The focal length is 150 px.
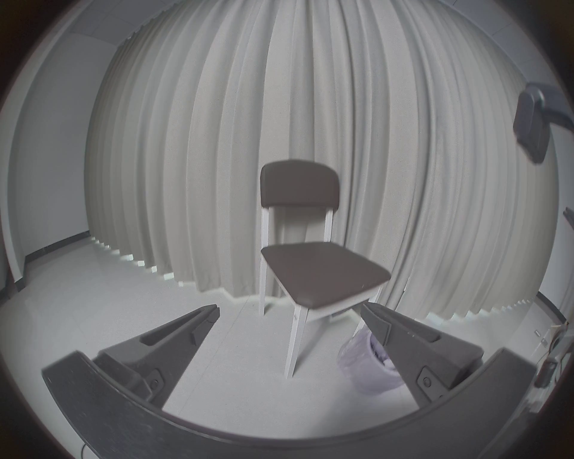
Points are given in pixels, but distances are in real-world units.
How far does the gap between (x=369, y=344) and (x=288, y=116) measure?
0.956 m

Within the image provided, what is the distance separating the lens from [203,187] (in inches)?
28.78

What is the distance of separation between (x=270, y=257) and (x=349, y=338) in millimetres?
598

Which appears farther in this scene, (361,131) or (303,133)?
(303,133)

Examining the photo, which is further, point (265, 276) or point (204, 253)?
point (204, 253)

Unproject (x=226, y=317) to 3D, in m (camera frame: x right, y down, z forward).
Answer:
(-0.322, 0.472, 0.732)

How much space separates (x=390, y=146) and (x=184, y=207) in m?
1.104

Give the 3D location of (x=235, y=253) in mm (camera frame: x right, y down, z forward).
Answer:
(-264, 127, 780)

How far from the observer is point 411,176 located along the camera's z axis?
530 millimetres

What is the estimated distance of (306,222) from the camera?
82.6cm

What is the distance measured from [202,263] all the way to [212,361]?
53.3cm

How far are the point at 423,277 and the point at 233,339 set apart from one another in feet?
3.135

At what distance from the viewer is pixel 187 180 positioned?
0.683m

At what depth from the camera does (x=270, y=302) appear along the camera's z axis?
890 millimetres

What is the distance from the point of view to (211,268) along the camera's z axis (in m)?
0.879

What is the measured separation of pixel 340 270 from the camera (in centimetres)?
46.4

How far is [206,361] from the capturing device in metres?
0.475

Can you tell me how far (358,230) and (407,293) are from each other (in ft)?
1.477

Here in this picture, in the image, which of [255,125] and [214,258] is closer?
[255,125]

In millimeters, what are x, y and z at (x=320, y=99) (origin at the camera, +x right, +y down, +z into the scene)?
(172, -660, 629)

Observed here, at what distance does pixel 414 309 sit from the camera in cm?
61.4
